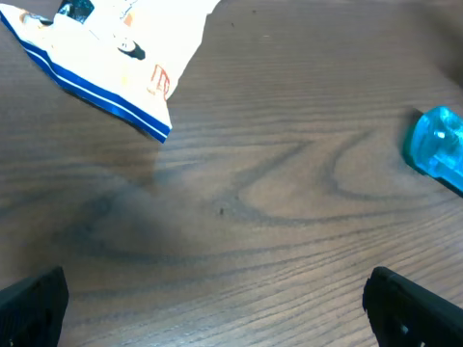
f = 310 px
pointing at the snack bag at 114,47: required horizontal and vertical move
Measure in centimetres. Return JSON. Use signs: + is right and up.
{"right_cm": -6.0, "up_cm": 5.8}

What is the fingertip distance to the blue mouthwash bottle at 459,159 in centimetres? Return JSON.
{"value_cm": 30.9}

